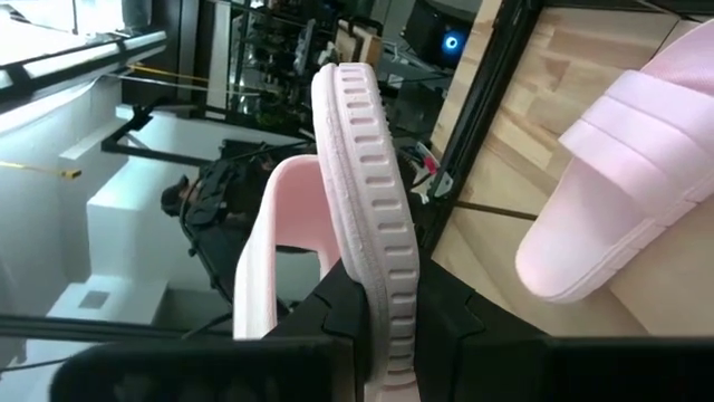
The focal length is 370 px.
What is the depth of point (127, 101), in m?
4.526
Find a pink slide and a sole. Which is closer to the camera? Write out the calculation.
Pink slide: pixel (638, 176), depth ≈ 24.0 cm
Sole: pixel (373, 223), depth ≈ 8.8 cm
Compare the depths: 8.8 < 24.0
Closer: sole
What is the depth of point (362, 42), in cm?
156.4
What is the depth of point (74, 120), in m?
3.622
